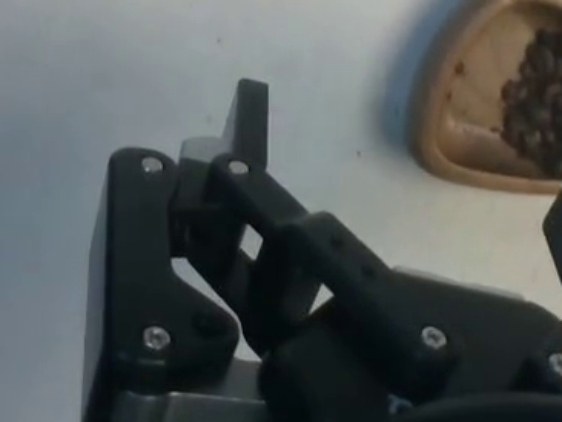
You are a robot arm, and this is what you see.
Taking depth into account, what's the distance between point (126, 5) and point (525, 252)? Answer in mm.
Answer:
179 mm
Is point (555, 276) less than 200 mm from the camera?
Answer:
no
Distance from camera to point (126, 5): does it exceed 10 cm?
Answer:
yes
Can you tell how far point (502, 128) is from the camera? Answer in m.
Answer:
0.343 m
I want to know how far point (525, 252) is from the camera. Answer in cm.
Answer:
37.1 cm
